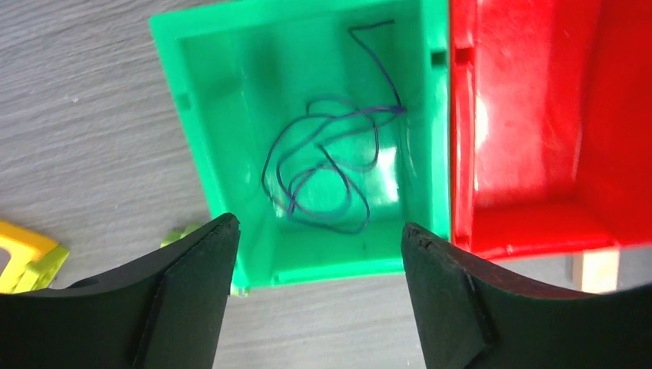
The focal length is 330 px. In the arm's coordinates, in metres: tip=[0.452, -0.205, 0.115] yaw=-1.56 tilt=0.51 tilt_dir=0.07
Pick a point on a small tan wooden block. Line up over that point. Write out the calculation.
Small tan wooden block: at (596, 263)
Where the gripper would land: (325, 164)
Offset right in the picture: about 0.205 m
Offset up in the picture: about -0.073 m
Picture right, in the arm's axes = (cos(yaw), sin(yaw)) = (cos(-1.56), sin(-1.56)) = (0.011, -1.000)
Picture up, in the arm's axes = (-sin(yaw), cos(yaw)) = (1.000, 0.011)
Move = offset right * picture right + offset up * picture up = 0.205 * (0.011, -1.000) + (-0.073) * (1.000, 0.011) = (-0.071, -0.206) m
Goal = tip + move = (0.452, -0.205) + (-0.071, -0.206) = (0.381, -0.411) m
Distance to move = sqrt((-0.071)^2 + (-0.206)^2) = 0.218 m
Lined up before the move (within 0.02 m)? 0.218 >= 0.02, so no
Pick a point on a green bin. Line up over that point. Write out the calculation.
Green bin: at (257, 54)
Where the gripper would land: (325, 164)
Offset right in the picture: about -0.042 m
Offset up in the picture: about 0.073 m
Picture right, in the arm's axes = (cos(yaw), sin(yaw)) = (cos(-1.56), sin(-1.56)) = (0.011, -1.000)
Picture up, in the arm's axes = (-sin(yaw), cos(yaw)) = (1.000, 0.011)
Move = offset right * picture right + offset up * picture up = -0.042 * (0.011, -1.000) + 0.073 * (1.000, 0.011) = (0.073, 0.043) m
Goal = tip + move = (0.452, -0.205) + (0.073, 0.043) = (0.525, -0.162) m
Distance to move = sqrt(0.073^2 + 0.043^2) = 0.085 m
Lined up before the move (within 0.02 m)? 0.085 >= 0.02, so no
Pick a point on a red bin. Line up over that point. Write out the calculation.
Red bin: at (550, 63)
Where the gripper would land: (325, 164)
Offset right in the picture: about 0.141 m
Offset up in the picture: about 0.068 m
Picture right, in the arm's axes = (cos(yaw), sin(yaw)) = (cos(-1.56), sin(-1.56)) = (0.011, -1.000)
Picture up, in the arm's axes = (-sin(yaw), cos(yaw)) = (1.000, 0.011)
Move = offset right * picture right + offset up * picture up = 0.141 * (0.011, -1.000) + 0.068 * (1.000, 0.011) = (0.070, -0.140) m
Goal = tip + move = (0.452, -0.205) + (0.070, -0.140) = (0.522, -0.345) m
Distance to move = sqrt(0.070^2 + (-0.140)^2) = 0.157 m
Lined up before the move (within 0.02 m)? 0.157 >= 0.02, so no
